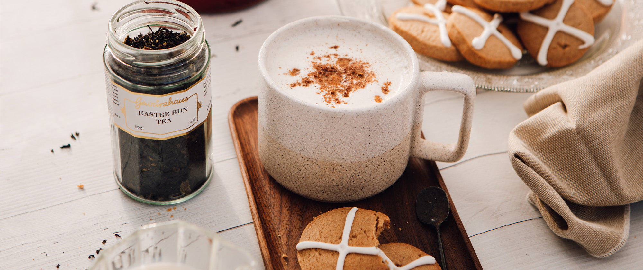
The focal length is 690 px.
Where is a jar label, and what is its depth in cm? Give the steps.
Location: (159, 110)
Edge pixels: (109, 112), (211, 106)
Apparent size = √((211 - 109)² + (112 - 106)²) = 102 px
Real size ≈ 5.3 cm
Depth = focal length · real size / apparent size = 690 · 5.3 / 102 = 35.9 cm
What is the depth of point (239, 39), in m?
0.54
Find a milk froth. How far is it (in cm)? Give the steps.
Location: (328, 54)
Edge pixels: (267, 58), (411, 71)
Apparent size = √((411 - 267)² + (71 - 58)²) = 145 px
Real size ≈ 8.3 cm
Depth = focal length · real size / apparent size = 690 · 8.3 / 145 = 39.5 cm
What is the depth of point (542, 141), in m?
0.42
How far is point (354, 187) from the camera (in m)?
0.39
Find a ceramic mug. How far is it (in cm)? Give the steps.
Location: (354, 120)
Edge pixels: (258, 97), (470, 124)
Apparent size = √((470 - 258)² + (124 - 97)²) = 214 px
Real size ≈ 11.9 cm
Depth = focal length · real size / apparent size = 690 · 11.9 / 214 = 38.4 cm
